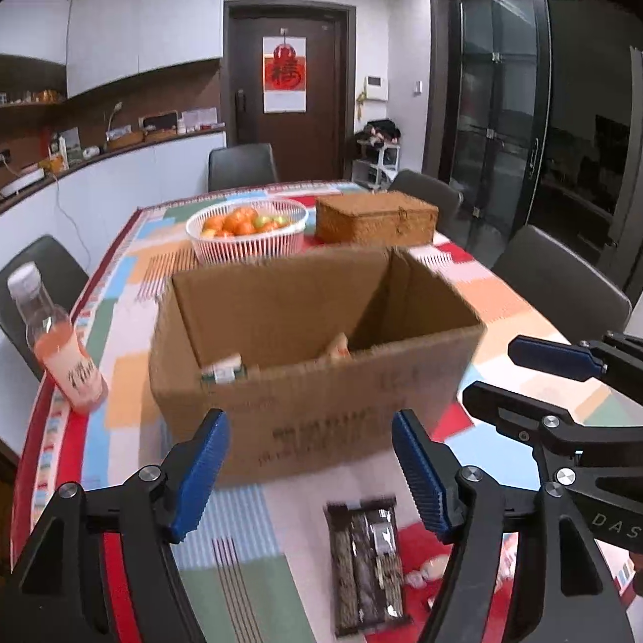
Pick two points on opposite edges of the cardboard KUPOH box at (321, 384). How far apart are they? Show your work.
True span ≈ 19.8 cm
Opposite edges: (300, 254), (335, 465)
Span in the image = √((335 - 300)² + (465 - 254)²) = 214 px
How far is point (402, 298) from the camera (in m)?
0.309
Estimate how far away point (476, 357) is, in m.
0.385
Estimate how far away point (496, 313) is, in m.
0.462
